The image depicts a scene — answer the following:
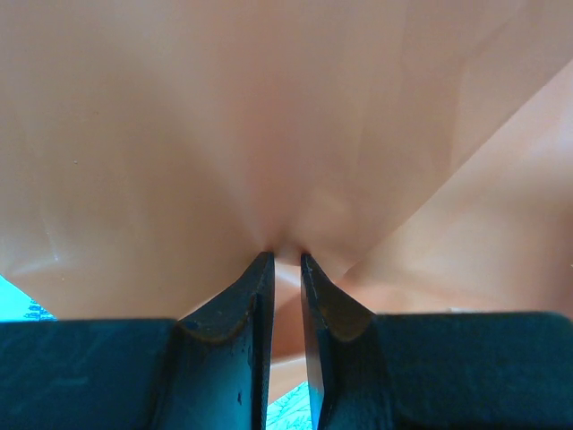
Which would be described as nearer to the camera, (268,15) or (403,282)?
(268,15)

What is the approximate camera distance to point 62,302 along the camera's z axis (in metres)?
0.126

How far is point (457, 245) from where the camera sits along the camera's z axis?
16.2 cm

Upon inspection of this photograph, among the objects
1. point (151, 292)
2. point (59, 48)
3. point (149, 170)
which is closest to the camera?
point (59, 48)

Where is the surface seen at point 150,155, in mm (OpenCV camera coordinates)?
(-42, -19, 112)

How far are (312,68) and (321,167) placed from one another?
1.36 inches

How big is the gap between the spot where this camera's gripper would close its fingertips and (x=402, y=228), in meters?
0.053

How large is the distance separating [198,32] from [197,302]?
0.323 feet

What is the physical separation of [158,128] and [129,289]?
0.063 metres

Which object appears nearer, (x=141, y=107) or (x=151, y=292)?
(x=141, y=107)

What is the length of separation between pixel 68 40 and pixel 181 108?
0.033 metres

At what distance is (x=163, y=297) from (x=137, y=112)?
7.1 centimetres

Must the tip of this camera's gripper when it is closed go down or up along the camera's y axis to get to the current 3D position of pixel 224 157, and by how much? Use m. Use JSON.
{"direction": "up", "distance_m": 0.039}

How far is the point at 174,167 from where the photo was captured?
0.381 feet

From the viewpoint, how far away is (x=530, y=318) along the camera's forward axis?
34 mm

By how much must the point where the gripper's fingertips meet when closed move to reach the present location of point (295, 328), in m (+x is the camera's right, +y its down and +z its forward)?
(0.005, 0.032, 0.008)

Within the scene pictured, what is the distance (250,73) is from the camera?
109 millimetres

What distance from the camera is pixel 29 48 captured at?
3.65 inches

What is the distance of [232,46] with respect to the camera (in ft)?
0.342

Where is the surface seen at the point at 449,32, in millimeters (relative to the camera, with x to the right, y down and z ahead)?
(56, -61, 116)

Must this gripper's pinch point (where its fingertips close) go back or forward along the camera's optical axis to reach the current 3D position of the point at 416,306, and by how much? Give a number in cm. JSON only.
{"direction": "forward", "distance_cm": 3.0}

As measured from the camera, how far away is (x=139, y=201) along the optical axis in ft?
0.386

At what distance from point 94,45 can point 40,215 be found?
5.5 centimetres

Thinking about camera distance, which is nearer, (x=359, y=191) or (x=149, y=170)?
(x=149, y=170)

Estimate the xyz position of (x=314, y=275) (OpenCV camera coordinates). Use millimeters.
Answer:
(10, 19, 113)

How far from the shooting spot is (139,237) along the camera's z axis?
4.87 inches

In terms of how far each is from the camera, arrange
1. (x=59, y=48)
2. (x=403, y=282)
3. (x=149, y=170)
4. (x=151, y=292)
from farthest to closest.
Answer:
(x=403, y=282)
(x=151, y=292)
(x=149, y=170)
(x=59, y=48)
